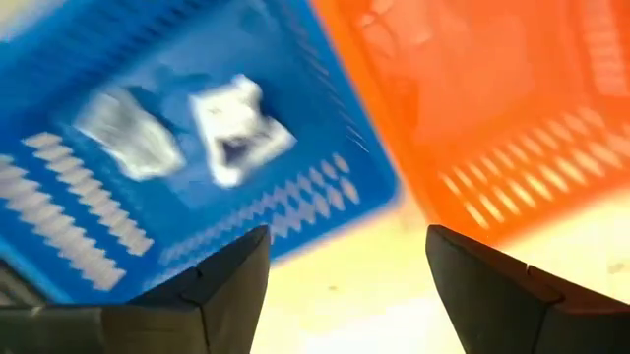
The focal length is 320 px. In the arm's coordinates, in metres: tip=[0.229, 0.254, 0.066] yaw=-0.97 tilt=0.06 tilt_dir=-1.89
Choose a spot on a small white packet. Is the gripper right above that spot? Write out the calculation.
Small white packet: pixel (136, 141)
Going straight down, the gripper lands at: (340, 206)
Gap right in the image ≈ -0.099 m
Gap up in the image ≈ 0.017 m
Image right, in the arm's axes = (cos(yaw), sin(yaw)) = (cos(-0.97), sin(-0.97)) = (0.565, -0.825)
Image up, in the arm's axes = (-sin(yaw), cos(yaw)) = (0.825, 0.565)
Move = gap right * image right + gap up * image up = -0.099 * (0.565, -0.825) + 0.017 * (0.825, 0.565) = (-0.042, 0.091) m
Target = tip + move = (0.229, 0.254) + (-0.042, 0.091) = (0.187, 0.345) m
Length of the move = sqrt((-0.042)^2 + 0.091^2) = 0.100 m
Lined up (within 0.02 m)? 0.100 >= 0.02, so no
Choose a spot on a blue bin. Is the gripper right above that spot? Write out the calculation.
Blue bin: pixel (154, 47)
Going straight down, the gripper lands at: (340, 206)
Gap right in the image ≈ -0.082 m
Gap up in the image ≈ 0.060 m
Image right, in the arm's axes = (cos(yaw), sin(yaw)) = (cos(-0.97), sin(-0.97)) = (0.565, -0.825)
Image up, in the arm's axes = (-sin(yaw), cos(yaw)) = (0.825, 0.565)
Move = gap right * image right + gap up * image up = -0.082 * (0.565, -0.825) + 0.060 * (0.825, 0.565) = (0.003, 0.102) m
Target = tip + move = (0.229, 0.254) + (0.003, 0.102) = (0.232, 0.356) m
Length of the move = sqrt(0.003^2 + 0.102^2) = 0.102 m
Lined up (within 0.02 m)? 0.102 >= 0.02, so no
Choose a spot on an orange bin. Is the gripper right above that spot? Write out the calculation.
Orange bin: pixel (490, 78)
Going straight down, the gripper lands at: (340, 206)
Gap right in the image ≈ 0.075 m
Gap up in the image ≈ 0.046 m
Image right, in the arm's axes = (cos(yaw), sin(yaw)) = (cos(-0.97), sin(-0.97)) = (0.565, -0.825)
Image up, in the arm's axes = (-sin(yaw), cos(yaw)) = (0.825, 0.565)
Move = gap right * image right + gap up * image up = 0.075 * (0.565, -0.825) + 0.046 * (0.825, 0.565) = (0.080, -0.036) m
Target = tip + move = (0.229, 0.254) + (0.080, -0.036) = (0.309, 0.218) m
Length of the move = sqrt(0.080^2 + (-0.036)^2) = 0.088 m
Lined up (within 0.02 m)? 0.088 >= 0.02, so no
